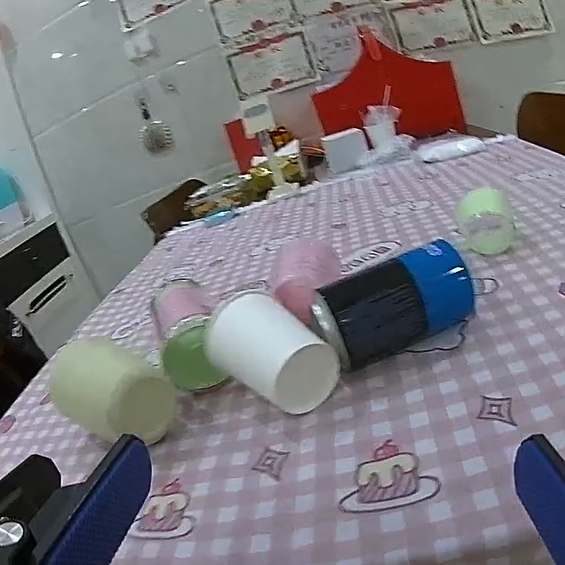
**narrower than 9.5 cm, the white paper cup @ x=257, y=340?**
Yep

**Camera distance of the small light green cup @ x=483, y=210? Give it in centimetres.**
42.5 cm

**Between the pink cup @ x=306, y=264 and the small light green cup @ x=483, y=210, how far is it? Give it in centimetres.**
18.1 cm

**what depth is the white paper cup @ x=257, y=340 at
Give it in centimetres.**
31.4 cm

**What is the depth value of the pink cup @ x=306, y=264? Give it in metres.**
0.417 m

